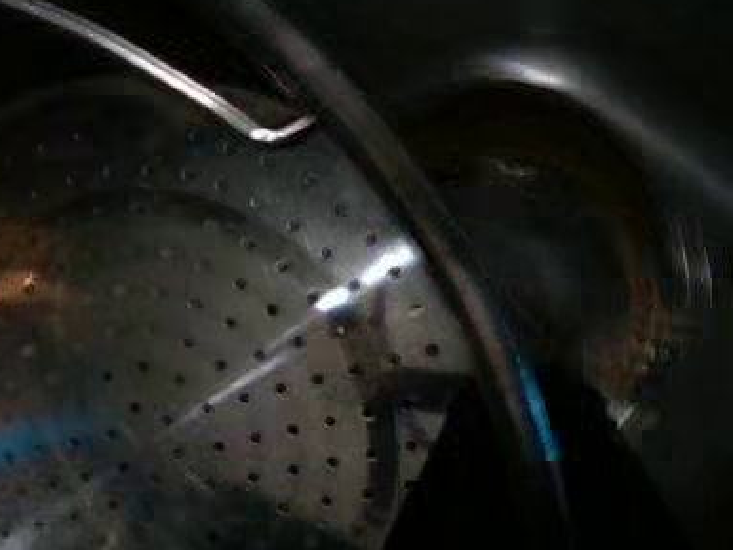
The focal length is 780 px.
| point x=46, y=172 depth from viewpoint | 6.0 in |
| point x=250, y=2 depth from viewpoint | 3.1 in |
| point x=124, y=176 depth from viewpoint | 5.8 in |
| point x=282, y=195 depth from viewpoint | 5.3 in |
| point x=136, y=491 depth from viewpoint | 6.5 in |
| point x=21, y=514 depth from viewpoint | 6.9 in |
